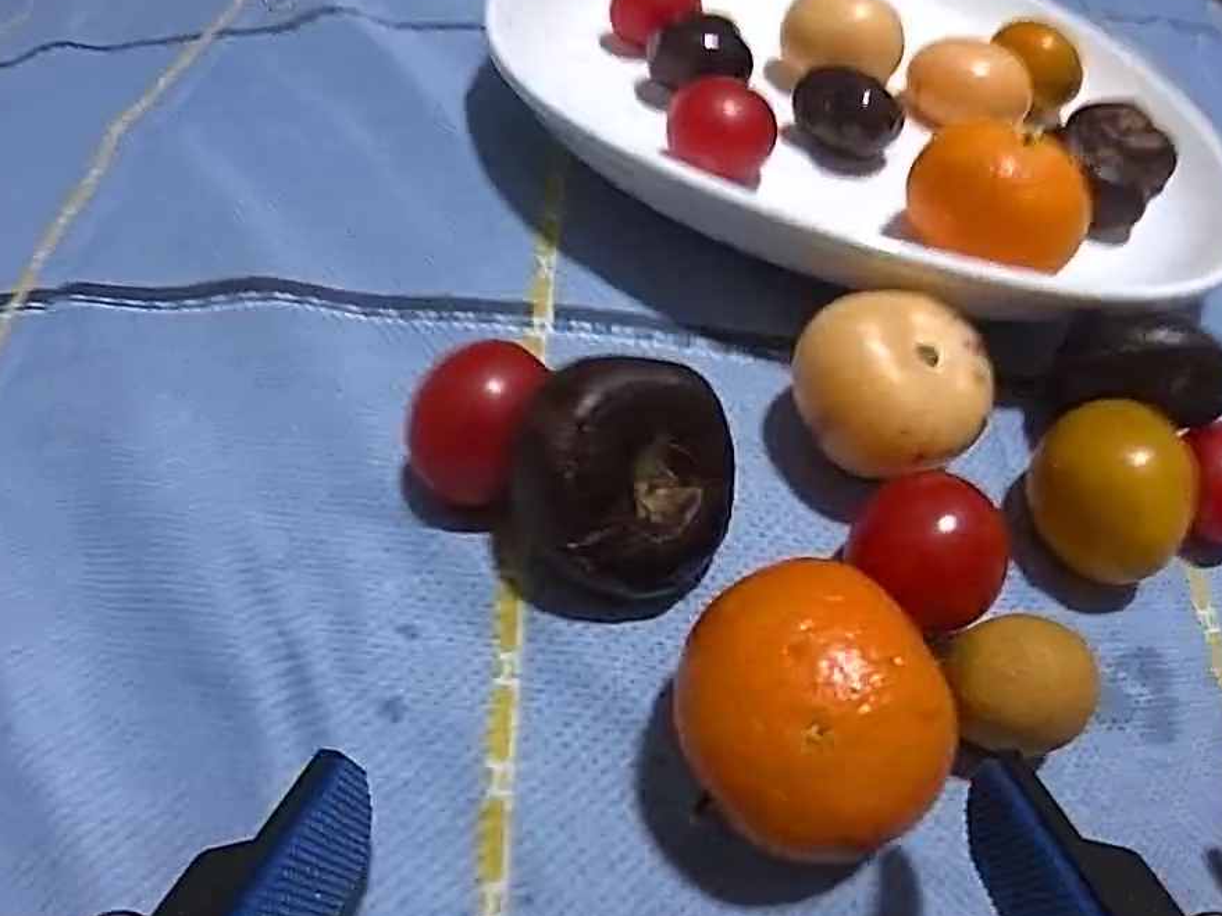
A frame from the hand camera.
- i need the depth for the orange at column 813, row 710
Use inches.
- approximately 4.3 inches
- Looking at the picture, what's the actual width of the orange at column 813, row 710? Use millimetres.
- approximately 37 millimetres
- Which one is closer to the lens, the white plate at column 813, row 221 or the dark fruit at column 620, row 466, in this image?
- the dark fruit
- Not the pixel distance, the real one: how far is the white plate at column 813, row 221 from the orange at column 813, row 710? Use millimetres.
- approximately 103 millimetres
